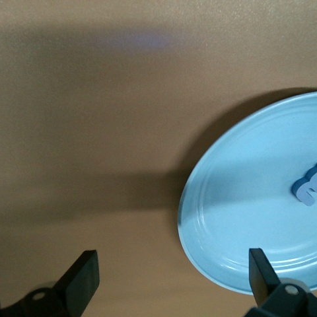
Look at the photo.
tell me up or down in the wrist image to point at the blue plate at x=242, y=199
Move up in the image.
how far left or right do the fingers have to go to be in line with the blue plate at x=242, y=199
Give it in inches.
Maybe 2.1 inches to the right.
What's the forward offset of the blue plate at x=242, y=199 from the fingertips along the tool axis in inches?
Roughly 2.0 inches ahead of the tips.
